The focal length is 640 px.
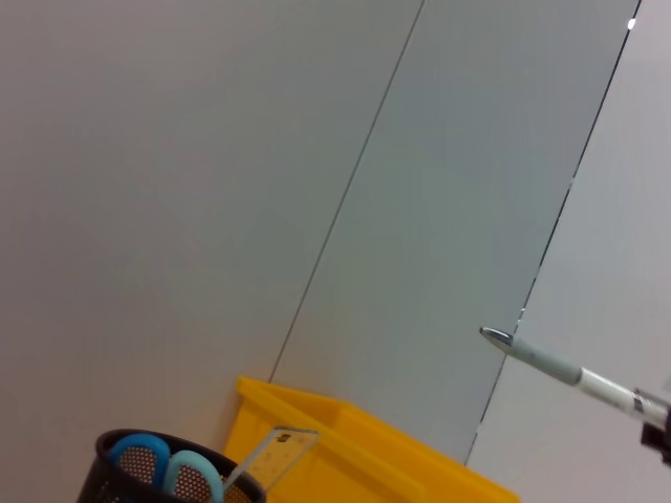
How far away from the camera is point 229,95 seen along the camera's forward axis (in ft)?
1.44

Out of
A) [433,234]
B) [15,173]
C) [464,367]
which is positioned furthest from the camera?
[464,367]

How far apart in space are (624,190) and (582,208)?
0.174 feet

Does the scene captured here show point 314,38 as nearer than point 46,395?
No

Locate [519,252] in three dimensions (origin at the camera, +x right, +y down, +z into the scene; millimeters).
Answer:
(237, -3, 794)

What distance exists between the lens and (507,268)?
78.4 centimetres

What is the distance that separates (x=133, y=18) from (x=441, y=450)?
1.945ft

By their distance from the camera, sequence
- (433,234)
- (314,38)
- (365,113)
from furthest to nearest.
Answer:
1. (433,234)
2. (365,113)
3. (314,38)

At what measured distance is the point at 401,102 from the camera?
1.862 feet

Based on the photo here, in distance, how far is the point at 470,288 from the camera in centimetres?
73.0

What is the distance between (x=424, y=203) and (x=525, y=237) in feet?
0.75

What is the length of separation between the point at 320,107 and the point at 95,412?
27.5 centimetres

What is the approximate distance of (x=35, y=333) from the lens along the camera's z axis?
38.0 centimetres

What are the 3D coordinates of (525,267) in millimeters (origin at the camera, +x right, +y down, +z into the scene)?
(251, 17, 816)

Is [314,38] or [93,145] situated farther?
[314,38]

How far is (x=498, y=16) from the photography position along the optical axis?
64.6cm

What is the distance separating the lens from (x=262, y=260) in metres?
0.49

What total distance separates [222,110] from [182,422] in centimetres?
22.8

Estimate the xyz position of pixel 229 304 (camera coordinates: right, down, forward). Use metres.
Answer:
(-0.074, 0.037, 0.478)

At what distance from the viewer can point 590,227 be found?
82.1 centimetres

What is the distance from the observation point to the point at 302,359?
55.1cm

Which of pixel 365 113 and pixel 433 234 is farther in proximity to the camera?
pixel 433 234

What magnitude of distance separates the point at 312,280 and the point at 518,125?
0.34m
